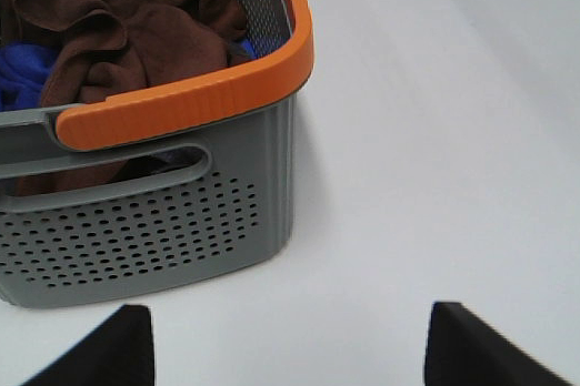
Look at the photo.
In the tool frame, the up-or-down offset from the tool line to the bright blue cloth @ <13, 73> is 0.008 m up.
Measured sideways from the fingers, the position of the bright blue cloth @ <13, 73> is 0.218 m to the left.
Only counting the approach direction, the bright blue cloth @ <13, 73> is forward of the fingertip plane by 0.358 m.
